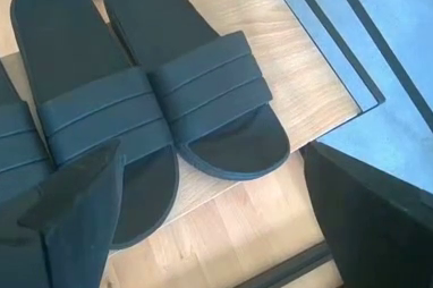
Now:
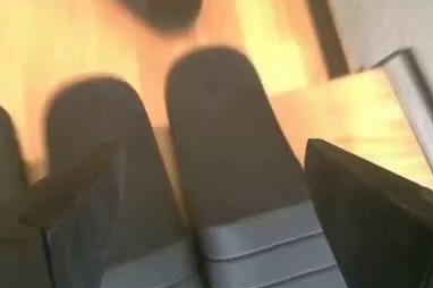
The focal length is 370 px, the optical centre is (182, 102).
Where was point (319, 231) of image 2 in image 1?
[236, 51]
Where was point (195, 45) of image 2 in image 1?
hidden
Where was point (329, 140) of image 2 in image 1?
[235, 23]
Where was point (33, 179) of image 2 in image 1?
[7, 67]
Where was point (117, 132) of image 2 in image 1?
[73, 18]
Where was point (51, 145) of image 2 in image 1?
[21, 32]
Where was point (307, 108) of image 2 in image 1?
[215, 3]
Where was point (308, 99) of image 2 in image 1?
out of view
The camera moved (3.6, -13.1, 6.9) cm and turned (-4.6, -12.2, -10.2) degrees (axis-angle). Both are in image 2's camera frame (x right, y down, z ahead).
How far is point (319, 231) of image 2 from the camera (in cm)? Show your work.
In image 1: (236, 51)
Lens distortion: small
Corrected for the turn = (236, 51) rotated by (4.6, 12.2, 10.2) degrees = (333, 35)
Shift in y = 35 - 231 = -196 px
Pixels from centre = 35 - 102 = -67 px
Depth = (focal length * move down - pixels from centre * move ahead) / shift = (370 * (-13.1) - (-67) * 6.9) / (-196) = (-4847 - (-462.3)) / (-196) = -4384.7 / (-196) = 22.4 cm
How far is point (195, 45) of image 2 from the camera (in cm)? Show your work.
In image 1: hidden, so can't triangulate
Depth by eye ~ 47.7 cm
